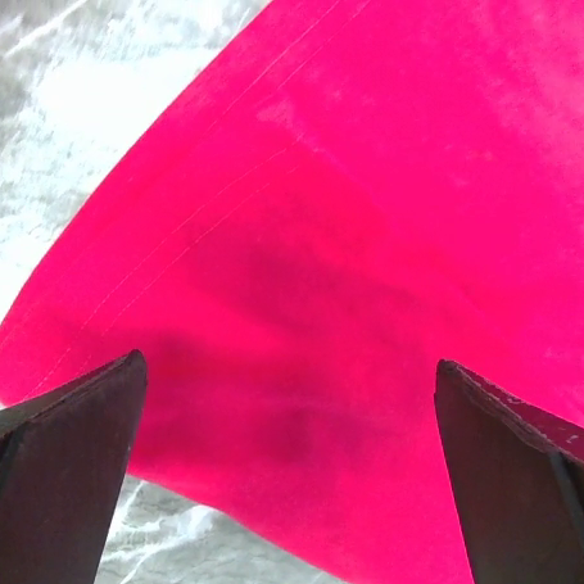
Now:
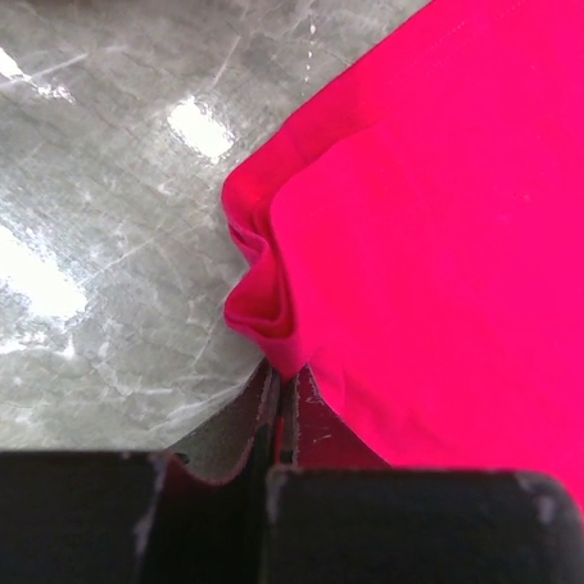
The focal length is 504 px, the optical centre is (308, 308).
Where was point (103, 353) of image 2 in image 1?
out of view
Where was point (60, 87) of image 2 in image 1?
out of view
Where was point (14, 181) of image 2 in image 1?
out of view
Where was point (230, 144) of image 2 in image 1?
out of view
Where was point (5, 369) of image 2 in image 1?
out of view
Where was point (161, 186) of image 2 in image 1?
out of view
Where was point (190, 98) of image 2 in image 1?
out of view
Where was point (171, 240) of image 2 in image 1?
out of view
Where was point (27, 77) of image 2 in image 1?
out of view
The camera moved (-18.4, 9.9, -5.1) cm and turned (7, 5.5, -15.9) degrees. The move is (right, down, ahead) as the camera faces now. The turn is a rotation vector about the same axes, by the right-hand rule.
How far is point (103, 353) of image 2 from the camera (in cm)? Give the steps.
In image 1: out of view, so can't triangulate
Estimated depth ≈ 18.6 cm
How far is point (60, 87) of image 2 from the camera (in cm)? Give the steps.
In image 1: out of view, so can't triangulate
Estimated depth ≈ 16.5 cm
